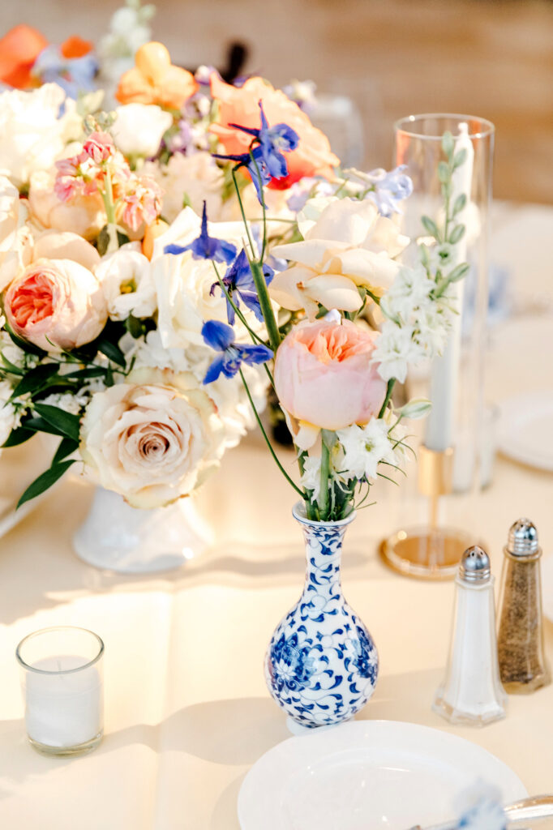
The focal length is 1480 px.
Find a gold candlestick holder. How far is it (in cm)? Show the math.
Location: (430, 537)
Endpoints: (421, 579), (441, 452)
Span in the image = √((441 - 421)² + (579 - 452)²) = 129 px
Real span ≈ 8.9 cm
Distance = focal length × real span / span in the image = 1480 × 8.9 / 129 = 102.1 cm
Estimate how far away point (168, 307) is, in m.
0.879
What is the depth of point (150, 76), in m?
1.012
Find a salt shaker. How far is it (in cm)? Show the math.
Location: (473, 650)
Endpoints: (469, 725), (476, 545)
Span in the image = √((476 - 469)² + (725 - 545)²) = 180 px
Real span ≈ 10.3 cm
Distance = focal length × real span / span in the image = 1480 × 10.3 / 180 = 84.7 cm
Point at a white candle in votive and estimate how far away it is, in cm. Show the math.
Location: (452, 347)
Endpoints: (439, 451), (467, 126)
Span in the image = √((467 - 439)² + (451 - 126)²) = 326 px
Real span ≈ 22.4 cm
Distance = focal length × real span / span in the image = 1480 × 22.4 / 326 = 101.7 cm
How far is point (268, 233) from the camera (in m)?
0.984
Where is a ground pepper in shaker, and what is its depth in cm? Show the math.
Location: (522, 613)
Endpoints: (520, 519), (522, 693)
Span in the image = √((522 - 520)² + (693 - 519)²) = 174 px
Real span ≈ 10.4 cm
Distance = focal length × real span / span in the image = 1480 × 10.4 / 174 = 88.5 cm
